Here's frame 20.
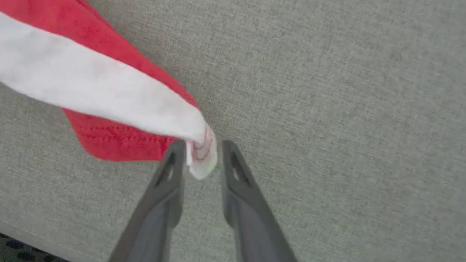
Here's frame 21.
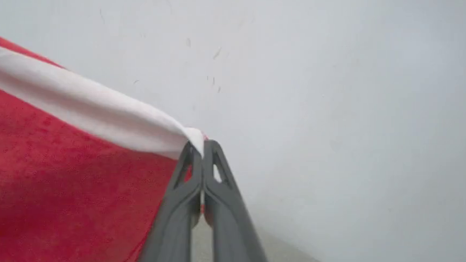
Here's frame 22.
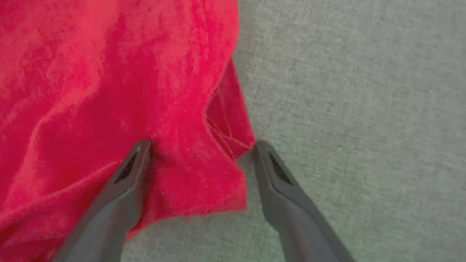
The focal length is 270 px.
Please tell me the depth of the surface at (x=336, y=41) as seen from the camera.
About 10.1cm
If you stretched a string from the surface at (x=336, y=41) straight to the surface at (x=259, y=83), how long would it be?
About 3.2cm
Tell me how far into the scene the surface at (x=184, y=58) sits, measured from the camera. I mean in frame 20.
About 14.0cm
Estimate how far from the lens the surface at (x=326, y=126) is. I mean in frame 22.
About 9.9cm
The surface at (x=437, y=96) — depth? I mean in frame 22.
About 10.4cm
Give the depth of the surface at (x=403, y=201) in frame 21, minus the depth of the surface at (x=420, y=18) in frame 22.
42.6cm
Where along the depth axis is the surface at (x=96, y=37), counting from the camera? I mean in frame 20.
About 11.7cm
